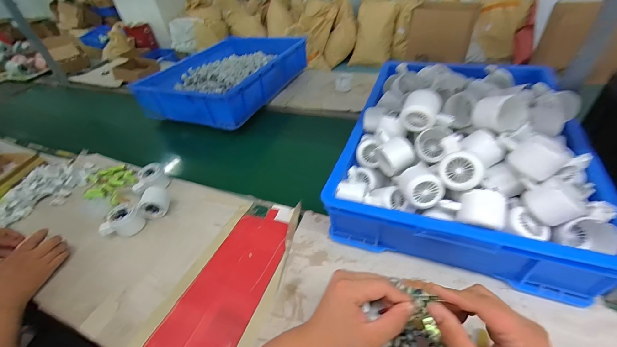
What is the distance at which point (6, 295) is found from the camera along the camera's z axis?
1.560ft

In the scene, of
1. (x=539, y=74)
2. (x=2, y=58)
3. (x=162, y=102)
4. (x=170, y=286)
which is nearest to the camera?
(x=170, y=286)

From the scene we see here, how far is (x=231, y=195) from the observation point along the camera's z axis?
26.14 inches

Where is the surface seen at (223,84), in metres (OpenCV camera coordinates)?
(-0.293, -0.307, 0.939)

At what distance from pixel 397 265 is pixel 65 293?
599 mm

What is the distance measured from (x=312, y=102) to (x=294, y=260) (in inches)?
24.47

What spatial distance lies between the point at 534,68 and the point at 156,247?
98.4 centimetres

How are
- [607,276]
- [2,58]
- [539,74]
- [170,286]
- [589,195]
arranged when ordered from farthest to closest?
[2,58]
[539,74]
[170,286]
[589,195]
[607,276]

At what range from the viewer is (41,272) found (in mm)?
516

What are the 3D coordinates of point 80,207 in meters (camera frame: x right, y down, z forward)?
(-0.593, 0.090, 0.705)

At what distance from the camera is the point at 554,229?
0.38 meters

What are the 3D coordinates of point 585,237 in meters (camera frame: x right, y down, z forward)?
(0.400, 0.093, 0.392)

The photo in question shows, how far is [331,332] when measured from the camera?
0.30 meters

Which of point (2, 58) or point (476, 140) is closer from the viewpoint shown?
point (476, 140)

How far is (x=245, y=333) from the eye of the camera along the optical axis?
1.388 feet

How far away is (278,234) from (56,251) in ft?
1.48

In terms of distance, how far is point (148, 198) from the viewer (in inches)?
24.56

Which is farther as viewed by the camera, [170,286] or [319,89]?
[319,89]

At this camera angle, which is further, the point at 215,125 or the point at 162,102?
the point at 162,102

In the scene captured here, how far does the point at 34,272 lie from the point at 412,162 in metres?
0.72

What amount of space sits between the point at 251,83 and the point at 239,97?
0.08 m

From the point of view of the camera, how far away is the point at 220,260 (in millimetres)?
523

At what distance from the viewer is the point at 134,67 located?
121.7cm
